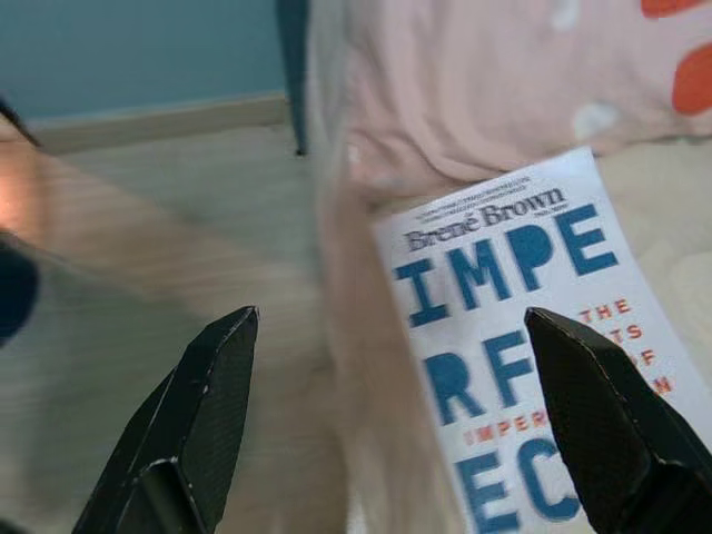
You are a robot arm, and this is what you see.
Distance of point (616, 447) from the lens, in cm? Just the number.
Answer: 7.3
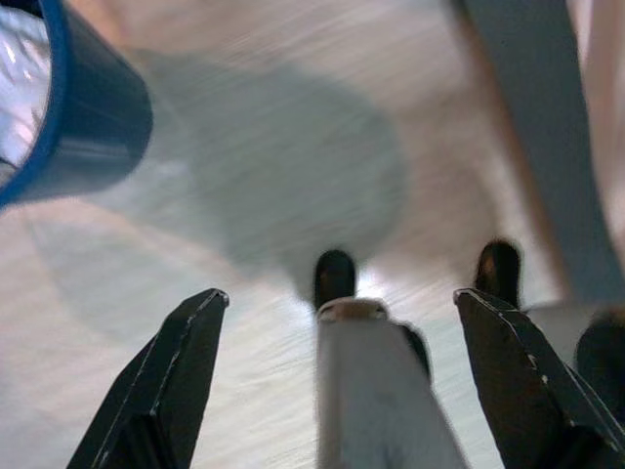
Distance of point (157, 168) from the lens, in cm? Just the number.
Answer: 58.8
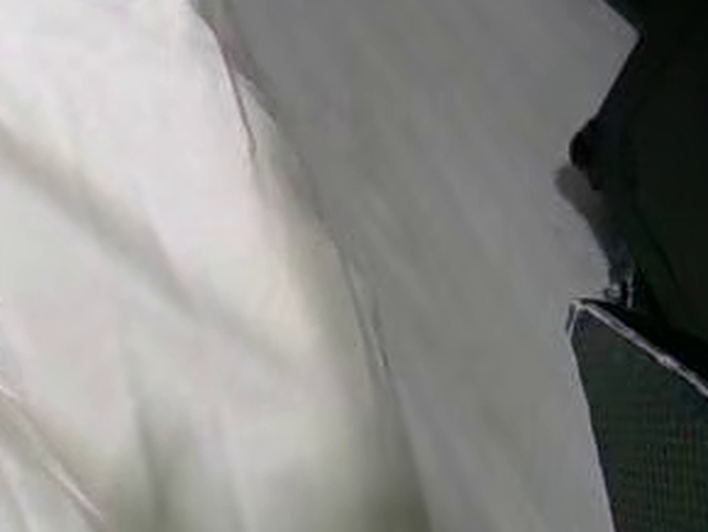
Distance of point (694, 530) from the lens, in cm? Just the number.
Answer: 9.1
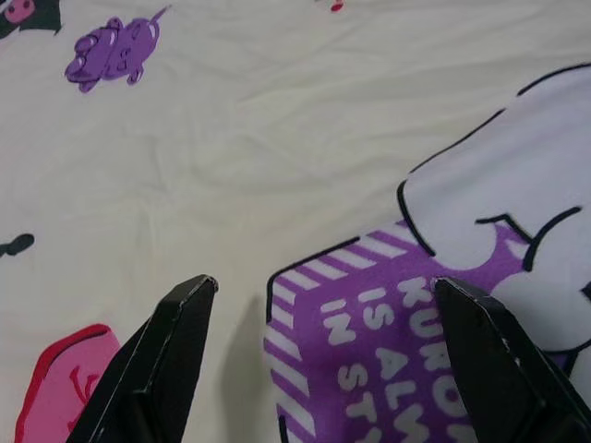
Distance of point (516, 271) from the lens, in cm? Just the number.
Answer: 11.1
